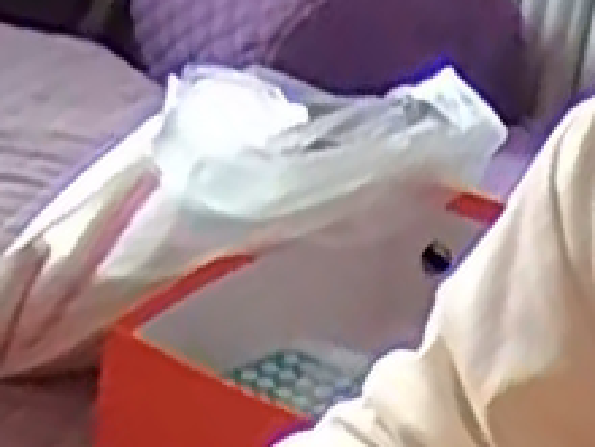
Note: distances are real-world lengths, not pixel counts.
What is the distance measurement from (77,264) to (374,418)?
0.512 m

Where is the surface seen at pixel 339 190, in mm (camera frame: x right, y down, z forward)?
(23, -18, 898)

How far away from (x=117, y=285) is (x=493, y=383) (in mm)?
552

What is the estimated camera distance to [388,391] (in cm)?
36.2

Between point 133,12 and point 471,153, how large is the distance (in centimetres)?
104.4

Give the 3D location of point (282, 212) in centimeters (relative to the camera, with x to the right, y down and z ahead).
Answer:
(-0.8, -0.6, 87.6)

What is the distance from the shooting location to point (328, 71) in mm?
1572

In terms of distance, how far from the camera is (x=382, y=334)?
1.063 metres

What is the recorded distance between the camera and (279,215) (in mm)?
875

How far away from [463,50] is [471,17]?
0.116 feet

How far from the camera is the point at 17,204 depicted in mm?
1197

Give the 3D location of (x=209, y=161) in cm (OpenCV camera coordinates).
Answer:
(-4.5, -3.2, 83.9)

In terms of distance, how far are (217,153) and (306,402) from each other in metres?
0.138

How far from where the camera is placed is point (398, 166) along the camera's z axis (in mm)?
932

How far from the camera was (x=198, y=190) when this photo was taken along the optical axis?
837mm

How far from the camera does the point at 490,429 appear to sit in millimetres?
319

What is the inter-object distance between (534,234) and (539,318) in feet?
0.054

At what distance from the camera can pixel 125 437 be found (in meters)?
0.827
